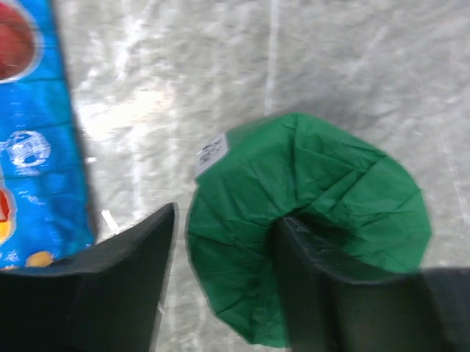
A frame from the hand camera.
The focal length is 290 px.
### To reach the green roll, which way would the blue chip bag located at (45, 225) need to slide across the image, right or left?
right

### To get the blue chip bag located at (45, 225) over to the green roll, would it have to move closer to the camera or farther from the camera?
closer

### vertically in the picture, does the blue chip bag located at (45, 225) go down or up to reach the green roll?
up

